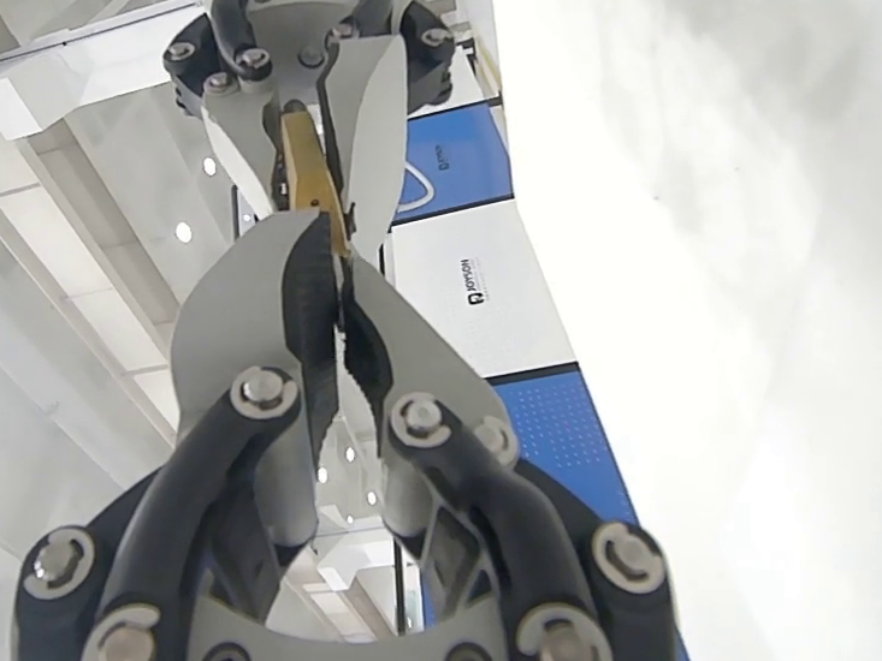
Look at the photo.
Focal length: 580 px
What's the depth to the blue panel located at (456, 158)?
167.5 in

